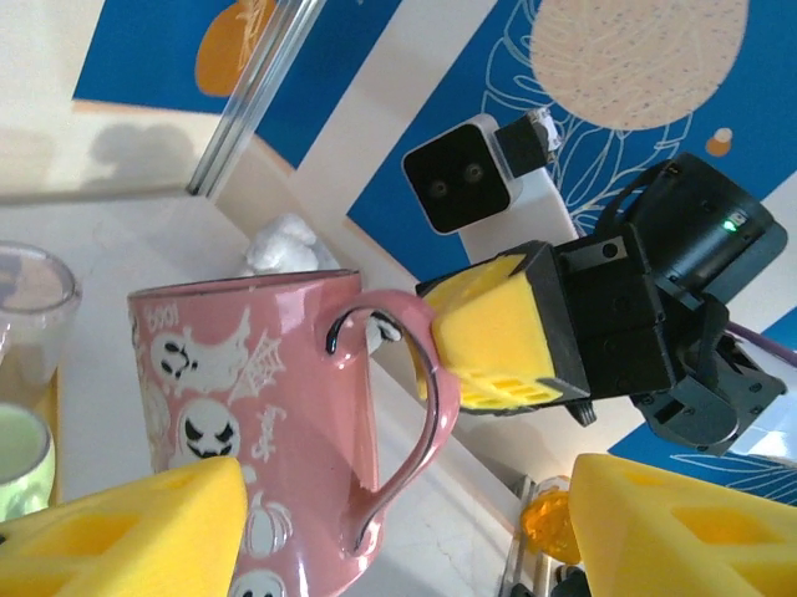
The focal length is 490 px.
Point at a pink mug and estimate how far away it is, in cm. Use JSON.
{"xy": [253, 363], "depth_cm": 14.9}
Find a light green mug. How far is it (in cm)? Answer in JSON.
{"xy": [26, 438], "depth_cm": 28.8}
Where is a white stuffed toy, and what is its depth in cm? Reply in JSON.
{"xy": [287, 245], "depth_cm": 62.0}
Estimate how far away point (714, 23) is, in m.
0.565
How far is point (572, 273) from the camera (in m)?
0.206
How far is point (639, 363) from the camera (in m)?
0.185
